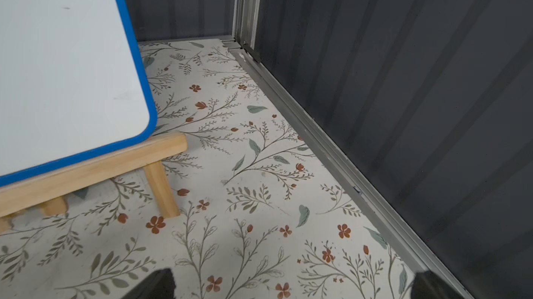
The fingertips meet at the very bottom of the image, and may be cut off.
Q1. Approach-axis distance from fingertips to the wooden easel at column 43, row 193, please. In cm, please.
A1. 6.5 cm.

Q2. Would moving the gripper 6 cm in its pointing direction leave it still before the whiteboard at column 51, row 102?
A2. Yes

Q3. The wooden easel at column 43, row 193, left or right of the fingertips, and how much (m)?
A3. I'd say 0.161 m to the left.

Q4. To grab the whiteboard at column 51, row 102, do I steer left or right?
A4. Left.

